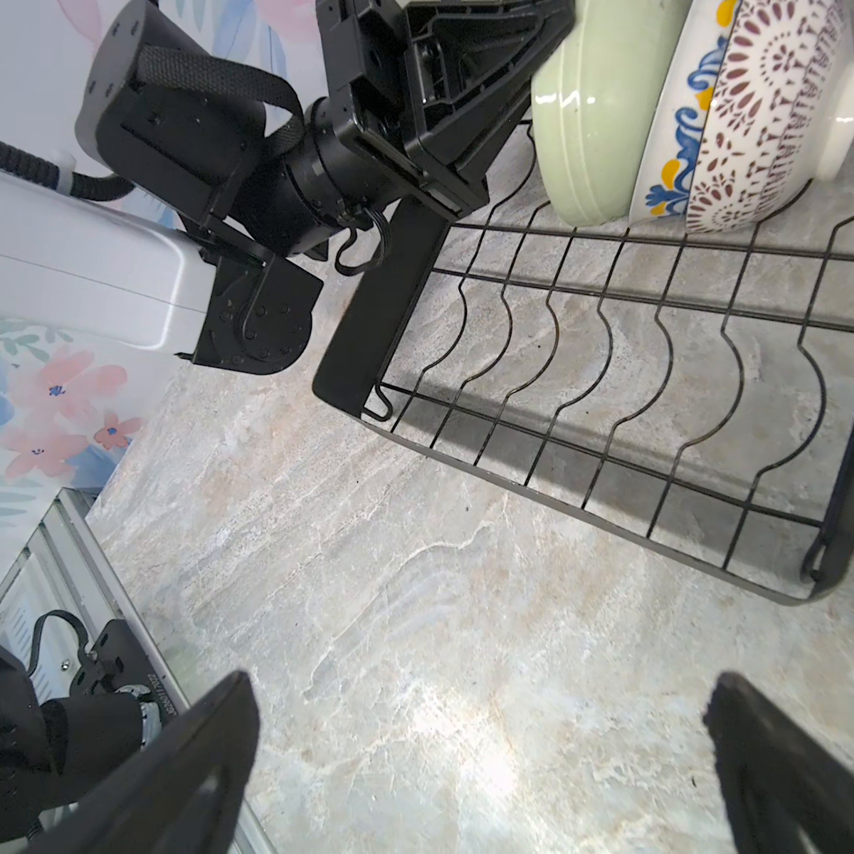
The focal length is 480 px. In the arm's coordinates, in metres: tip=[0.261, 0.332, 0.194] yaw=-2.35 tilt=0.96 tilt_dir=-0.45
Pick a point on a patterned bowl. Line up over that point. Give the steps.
Patterned bowl: at (759, 125)
Going straight down, the gripper lands at: (639, 675)
Gap right in the image ≈ 0.094 m
Gap up in the image ≈ 0.209 m
Image right, in the arm's axes = (cos(yaw), sin(yaw)) = (cos(-2.35), sin(-2.35)) = (-0.703, -0.711)
Image up, in the arm's axes = (-sin(yaw), cos(yaw)) = (0.711, -0.703)
Move = gap right × image right + gap up × image up = 0.094 × (-0.703, -0.711) + 0.209 × (0.711, -0.703) = (0.083, -0.214) m
Goal = tip + move = (0.261, 0.332) + (0.083, -0.214) = (0.344, 0.118) m
Length of the move = √(0.083² + (-0.214)²) = 0.230 m
Lined up before moving (within 0.02 m)? 0.230 ≥ 0.02, so no
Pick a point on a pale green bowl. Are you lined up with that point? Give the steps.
Pale green bowl: at (589, 125)
Going straight down, the gripper lands at: (639, 675)
Gap right in the image ≈ 0.023 m, after correcting for the viewing angle (in raw pixels, the point is left of the landing spot)
Gap up in the image ≈ 0.218 m
Image right, in the arm's axes = (cos(yaw), sin(yaw)) = (cos(-2.35), sin(-2.35)) = (-0.703, -0.711)
Image up, in the arm's axes = (-sin(yaw), cos(yaw)) = (0.711, -0.703)
Move = gap right × image right + gap up × image up = 0.023 × (-0.703, -0.711) + 0.218 × (0.711, -0.703) = (0.139, -0.170) m
Goal = tip + move = (0.261, 0.332) + (0.139, -0.170) = (0.400, 0.162) m
Length of the move = √(0.139² + (-0.170)²) = 0.220 m
Lined up (within 0.02 m)? 0.220 ≥ 0.02, so no
